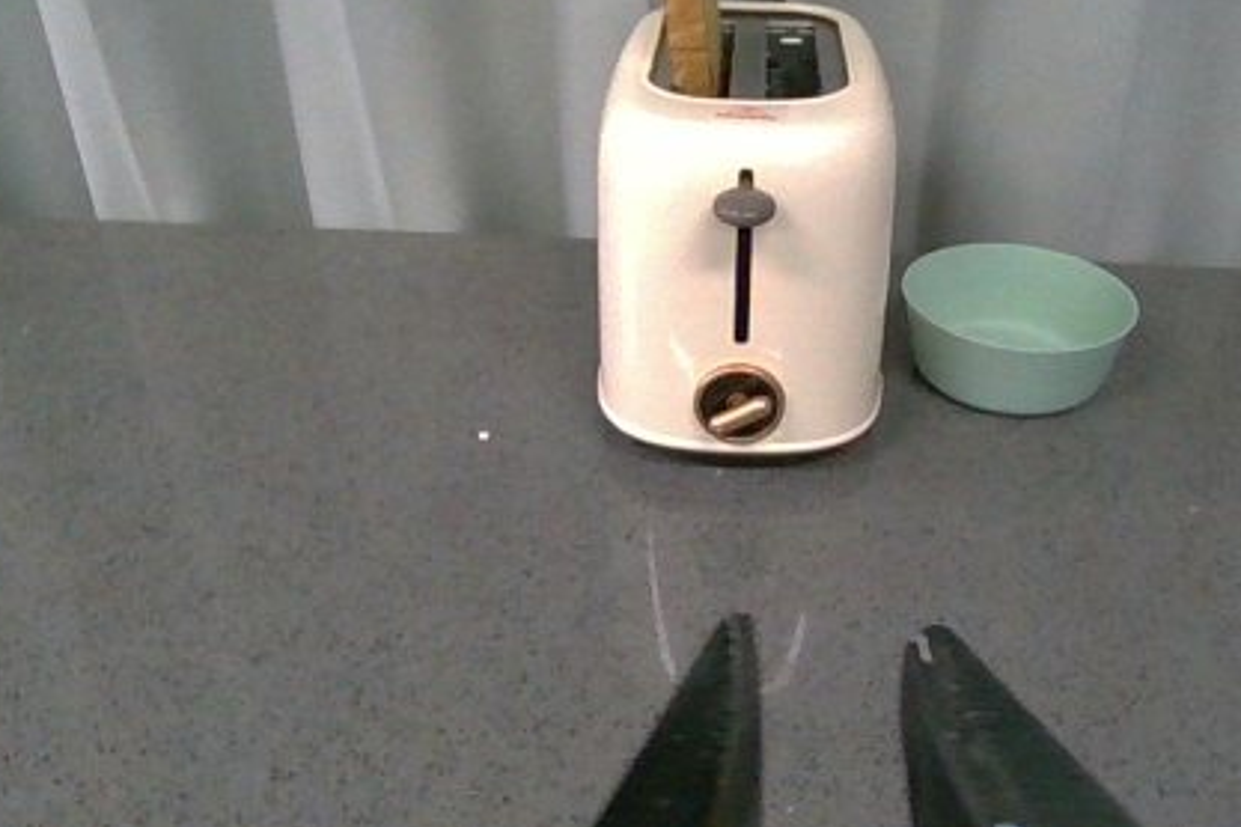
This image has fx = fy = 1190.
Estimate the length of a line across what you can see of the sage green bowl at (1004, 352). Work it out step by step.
True span ≈ 11.6 cm
Edges: (912, 330), (1129, 330)
Span in the image = 1129 − 912 = 217 px
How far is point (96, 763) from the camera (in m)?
0.402
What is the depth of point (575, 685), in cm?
43.5
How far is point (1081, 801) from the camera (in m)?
0.075
